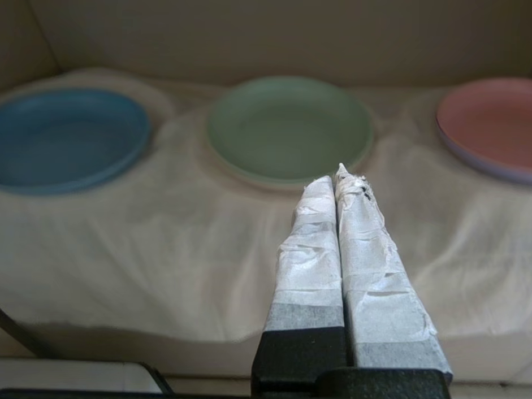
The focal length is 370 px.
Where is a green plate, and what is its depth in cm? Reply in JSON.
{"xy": [288, 127], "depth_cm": 45.7}
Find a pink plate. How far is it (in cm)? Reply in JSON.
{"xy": [528, 127], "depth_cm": 44.9}
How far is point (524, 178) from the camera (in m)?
0.371
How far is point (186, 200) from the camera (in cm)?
38.8
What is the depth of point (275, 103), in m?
0.488
